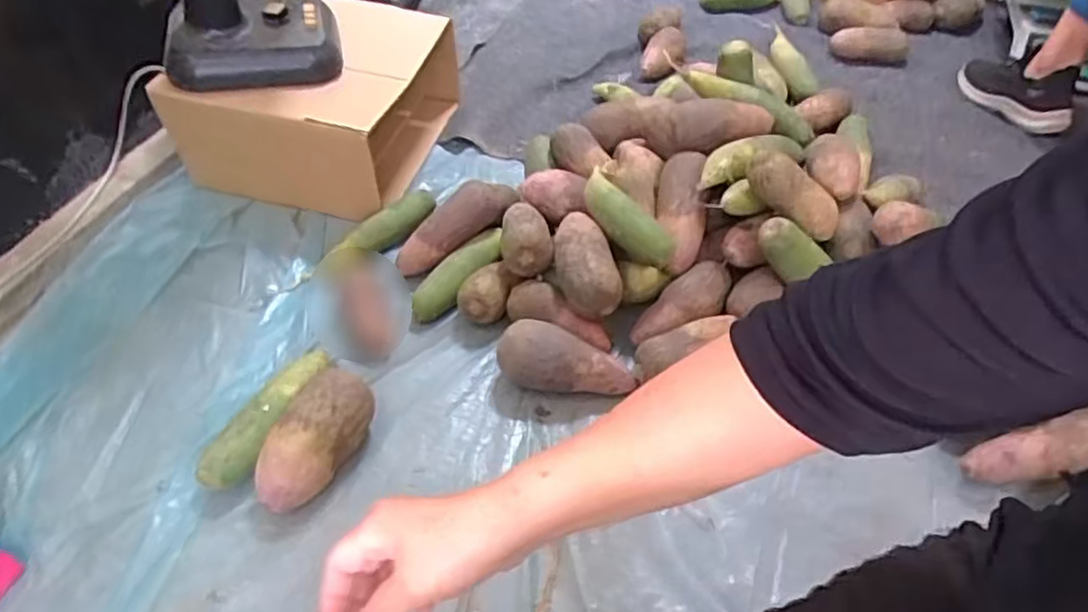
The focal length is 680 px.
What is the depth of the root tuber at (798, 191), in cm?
84.6
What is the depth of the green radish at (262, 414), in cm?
78.8
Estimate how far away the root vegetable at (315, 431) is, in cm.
75.3
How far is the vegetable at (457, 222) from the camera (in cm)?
96.4
